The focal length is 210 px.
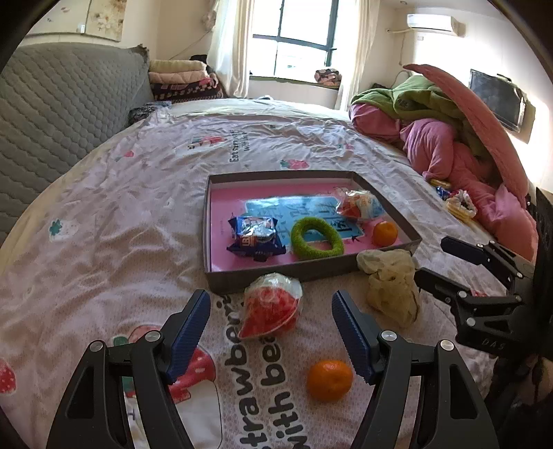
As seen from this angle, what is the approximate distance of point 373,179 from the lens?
479mm

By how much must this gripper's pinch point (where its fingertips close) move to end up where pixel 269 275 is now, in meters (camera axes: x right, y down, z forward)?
(-0.003, 0.000, 0.063)

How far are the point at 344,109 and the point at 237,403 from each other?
3170mm

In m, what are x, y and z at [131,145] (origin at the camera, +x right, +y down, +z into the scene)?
(-0.439, -0.282, 0.510)

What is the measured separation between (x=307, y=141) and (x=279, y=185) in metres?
0.332

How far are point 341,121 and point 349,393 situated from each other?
1043 mm

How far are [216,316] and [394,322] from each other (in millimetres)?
193

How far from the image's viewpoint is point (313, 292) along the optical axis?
22.8 cm

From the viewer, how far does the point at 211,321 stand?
19.1 centimetres

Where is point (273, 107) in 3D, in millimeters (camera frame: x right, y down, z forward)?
(2, -826, 1179)

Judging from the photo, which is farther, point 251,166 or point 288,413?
point 251,166

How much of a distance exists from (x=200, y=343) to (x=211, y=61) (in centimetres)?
273.6

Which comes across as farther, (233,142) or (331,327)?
(233,142)

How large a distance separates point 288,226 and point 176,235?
0.162 m

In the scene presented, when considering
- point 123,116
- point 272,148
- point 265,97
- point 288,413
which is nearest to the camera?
point 288,413

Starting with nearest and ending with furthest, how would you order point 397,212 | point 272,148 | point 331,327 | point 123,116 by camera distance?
point 331,327, point 397,212, point 272,148, point 123,116

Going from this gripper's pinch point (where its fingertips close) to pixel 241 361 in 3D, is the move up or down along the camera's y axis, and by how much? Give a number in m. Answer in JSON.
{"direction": "down", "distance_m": 0.073}

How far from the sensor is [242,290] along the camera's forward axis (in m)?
0.229

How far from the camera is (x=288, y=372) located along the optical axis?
163 millimetres

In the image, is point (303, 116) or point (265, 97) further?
point (265, 97)

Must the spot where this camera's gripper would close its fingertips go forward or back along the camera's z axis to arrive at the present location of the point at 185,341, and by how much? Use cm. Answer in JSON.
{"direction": "back", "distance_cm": 5.4}

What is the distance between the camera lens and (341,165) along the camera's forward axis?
0.528m

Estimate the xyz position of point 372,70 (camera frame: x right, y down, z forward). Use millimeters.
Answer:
(1458, -2442, 2158)

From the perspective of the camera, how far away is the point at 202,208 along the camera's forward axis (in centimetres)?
33.3

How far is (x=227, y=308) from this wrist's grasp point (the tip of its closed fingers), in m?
0.090

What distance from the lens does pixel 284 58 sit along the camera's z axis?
2491mm

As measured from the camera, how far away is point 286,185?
1.321 feet
